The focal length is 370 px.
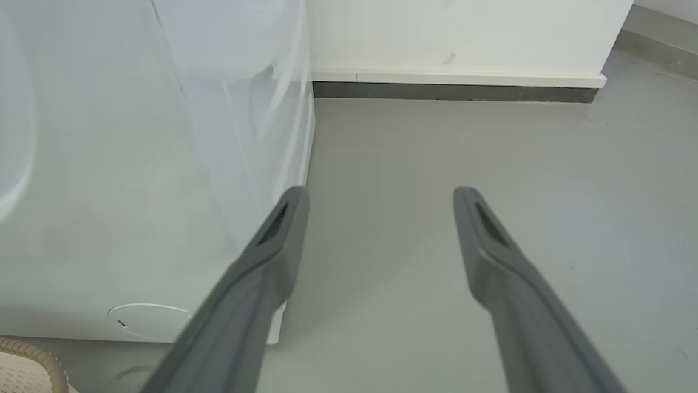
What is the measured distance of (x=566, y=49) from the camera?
2.511ft

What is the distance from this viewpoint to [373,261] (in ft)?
1.91

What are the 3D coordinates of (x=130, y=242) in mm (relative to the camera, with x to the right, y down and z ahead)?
(-175, 36, 305)

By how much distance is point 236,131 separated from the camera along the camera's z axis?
11.77 inches

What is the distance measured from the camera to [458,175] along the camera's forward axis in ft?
2.30

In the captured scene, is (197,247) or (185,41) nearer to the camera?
(185,41)

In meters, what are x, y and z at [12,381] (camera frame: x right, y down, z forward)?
(-0.350, 0.192, 0.393)

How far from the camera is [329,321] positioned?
520 mm

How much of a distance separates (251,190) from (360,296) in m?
0.27

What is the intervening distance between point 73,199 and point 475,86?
80.4 centimetres

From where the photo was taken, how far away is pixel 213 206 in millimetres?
270

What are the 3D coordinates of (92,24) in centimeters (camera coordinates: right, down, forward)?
(-12.0, -8.1, 17.2)

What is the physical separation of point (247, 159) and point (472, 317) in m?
0.38

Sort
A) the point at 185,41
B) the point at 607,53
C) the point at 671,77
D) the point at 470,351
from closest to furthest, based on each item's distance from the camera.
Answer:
the point at 185,41
the point at 470,351
the point at 607,53
the point at 671,77

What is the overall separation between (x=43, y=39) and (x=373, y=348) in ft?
1.50

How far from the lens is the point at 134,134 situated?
0.727 ft

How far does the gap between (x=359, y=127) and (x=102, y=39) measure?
0.66 m

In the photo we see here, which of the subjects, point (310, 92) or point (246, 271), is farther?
point (310, 92)

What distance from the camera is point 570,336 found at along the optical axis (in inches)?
2.54

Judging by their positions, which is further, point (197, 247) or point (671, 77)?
point (671, 77)

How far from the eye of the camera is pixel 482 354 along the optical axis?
478 millimetres

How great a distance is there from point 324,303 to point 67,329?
309 mm

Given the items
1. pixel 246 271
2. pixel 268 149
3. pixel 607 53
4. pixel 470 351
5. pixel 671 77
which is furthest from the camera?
pixel 671 77
